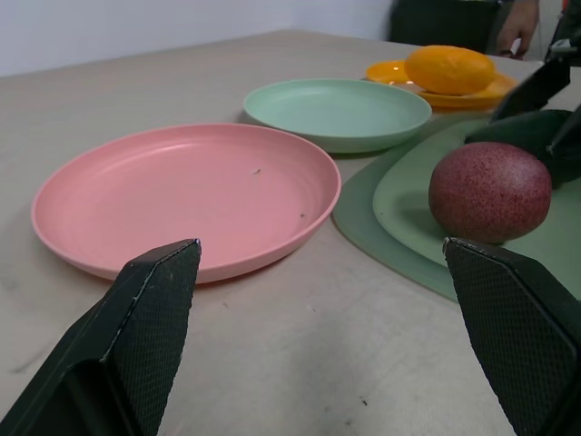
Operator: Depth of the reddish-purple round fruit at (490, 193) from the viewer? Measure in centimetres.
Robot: About 18.4 centimetres from the camera.
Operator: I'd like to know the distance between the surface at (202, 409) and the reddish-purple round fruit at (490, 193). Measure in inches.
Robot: I get 6.6 inches.
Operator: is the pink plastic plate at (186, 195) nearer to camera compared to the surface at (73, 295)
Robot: No
